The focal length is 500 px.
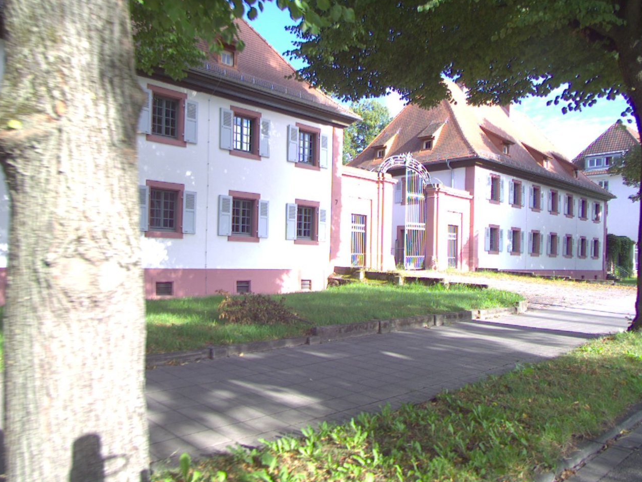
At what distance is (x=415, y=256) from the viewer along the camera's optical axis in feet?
109

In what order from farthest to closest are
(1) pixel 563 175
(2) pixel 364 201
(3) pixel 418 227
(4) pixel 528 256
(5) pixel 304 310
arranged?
(1) pixel 563 175, (4) pixel 528 256, (3) pixel 418 227, (2) pixel 364 201, (5) pixel 304 310

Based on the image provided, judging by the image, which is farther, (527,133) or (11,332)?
(527,133)

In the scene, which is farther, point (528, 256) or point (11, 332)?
point (528, 256)

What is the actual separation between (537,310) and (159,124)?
13.0 metres

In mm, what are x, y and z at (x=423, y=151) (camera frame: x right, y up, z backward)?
(6374, 5397, -32934)

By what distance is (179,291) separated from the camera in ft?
52.5

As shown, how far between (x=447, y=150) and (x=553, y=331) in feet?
75.4

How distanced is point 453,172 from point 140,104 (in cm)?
3037

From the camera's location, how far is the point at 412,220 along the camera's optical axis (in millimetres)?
33046

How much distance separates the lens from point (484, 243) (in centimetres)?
3092

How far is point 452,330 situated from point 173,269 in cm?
966

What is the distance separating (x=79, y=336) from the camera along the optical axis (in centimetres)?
640

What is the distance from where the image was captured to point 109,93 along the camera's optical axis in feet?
6.43

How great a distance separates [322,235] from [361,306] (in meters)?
10.1

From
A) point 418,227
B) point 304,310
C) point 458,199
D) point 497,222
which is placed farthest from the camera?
point 497,222

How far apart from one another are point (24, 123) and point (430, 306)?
10.1 metres

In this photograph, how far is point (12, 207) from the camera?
12469 millimetres

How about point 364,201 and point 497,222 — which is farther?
point 497,222

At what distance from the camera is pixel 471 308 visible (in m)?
11.5

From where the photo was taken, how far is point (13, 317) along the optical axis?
27.9ft

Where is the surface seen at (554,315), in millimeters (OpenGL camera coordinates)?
(5304, -1663, -12198)

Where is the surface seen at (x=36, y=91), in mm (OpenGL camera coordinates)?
(-1088, 554, -1838)
